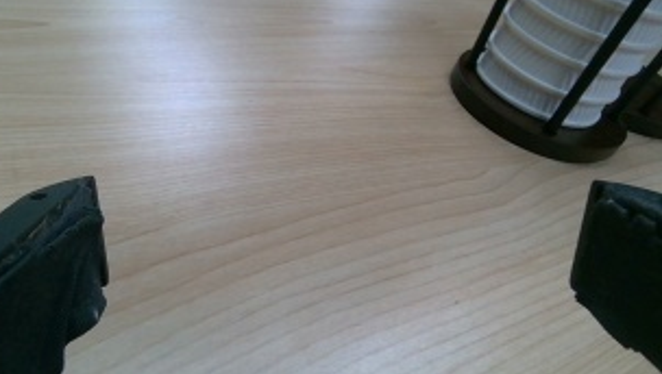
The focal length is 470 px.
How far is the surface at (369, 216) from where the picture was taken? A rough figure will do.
Around 8in
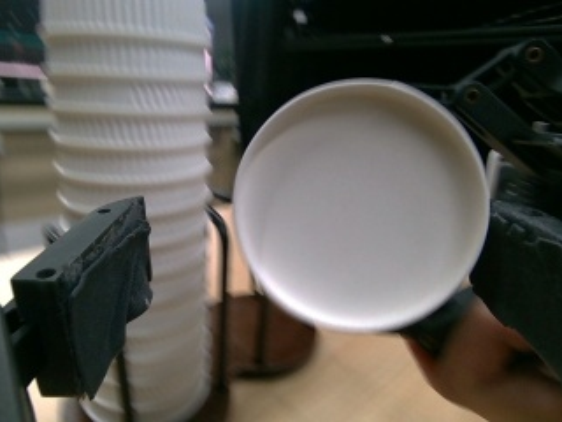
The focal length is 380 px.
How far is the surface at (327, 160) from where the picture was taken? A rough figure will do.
Around 4in
